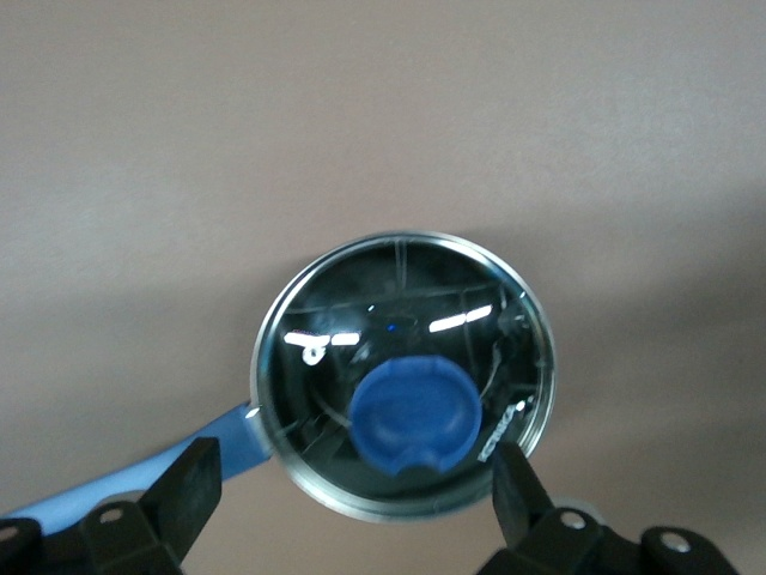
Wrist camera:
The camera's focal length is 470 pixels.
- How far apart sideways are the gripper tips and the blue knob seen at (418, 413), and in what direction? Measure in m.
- Just about 0.025 m to the right.
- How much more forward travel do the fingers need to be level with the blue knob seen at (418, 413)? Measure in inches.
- Close to 2.0 in.
